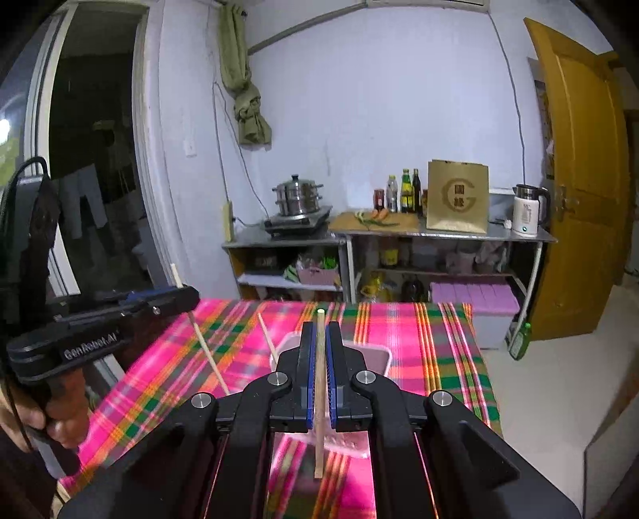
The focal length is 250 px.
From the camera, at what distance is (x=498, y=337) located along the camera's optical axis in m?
1.095

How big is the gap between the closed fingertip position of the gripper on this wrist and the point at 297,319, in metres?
0.481

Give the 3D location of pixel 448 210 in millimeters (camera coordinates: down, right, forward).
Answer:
(-254, 577, 958)

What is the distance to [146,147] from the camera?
88.8 cm

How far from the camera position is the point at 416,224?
1118 millimetres

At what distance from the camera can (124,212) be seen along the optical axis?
2353 millimetres

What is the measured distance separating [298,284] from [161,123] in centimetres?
114.5

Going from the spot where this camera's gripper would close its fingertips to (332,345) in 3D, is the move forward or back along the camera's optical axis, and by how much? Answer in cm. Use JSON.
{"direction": "back", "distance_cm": 2.9}

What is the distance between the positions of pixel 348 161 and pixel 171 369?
4.653ft

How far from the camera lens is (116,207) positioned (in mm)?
2188

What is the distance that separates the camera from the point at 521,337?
977 mm

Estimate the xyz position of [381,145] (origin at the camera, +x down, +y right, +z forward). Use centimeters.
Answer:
(-73.6, 38.1, 131.3)

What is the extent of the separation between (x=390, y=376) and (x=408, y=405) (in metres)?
0.377

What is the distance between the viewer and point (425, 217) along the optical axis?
1.222m

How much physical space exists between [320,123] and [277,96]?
37.8cm

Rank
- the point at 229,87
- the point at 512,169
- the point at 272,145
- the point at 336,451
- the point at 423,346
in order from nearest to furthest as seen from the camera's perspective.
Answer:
the point at 336,451 < the point at 423,346 < the point at 512,169 < the point at 229,87 < the point at 272,145

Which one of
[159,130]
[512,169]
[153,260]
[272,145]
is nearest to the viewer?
[159,130]

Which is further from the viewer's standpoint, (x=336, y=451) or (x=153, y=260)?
(x=153, y=260)

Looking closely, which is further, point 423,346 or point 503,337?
point 503,337

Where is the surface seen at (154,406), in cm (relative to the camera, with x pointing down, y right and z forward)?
(27.9, -33.1, 35.5)

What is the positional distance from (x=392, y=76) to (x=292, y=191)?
3.143ft

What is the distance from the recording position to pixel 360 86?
1.183 m

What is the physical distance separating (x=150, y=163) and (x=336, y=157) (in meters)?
1.089

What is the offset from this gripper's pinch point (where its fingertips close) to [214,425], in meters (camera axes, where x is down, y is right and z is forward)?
(0.013, -0.033, -0.069)

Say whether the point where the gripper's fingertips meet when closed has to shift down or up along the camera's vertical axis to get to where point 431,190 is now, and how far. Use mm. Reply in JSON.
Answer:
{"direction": "up", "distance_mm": 378}

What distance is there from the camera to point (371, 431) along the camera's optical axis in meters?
0.062
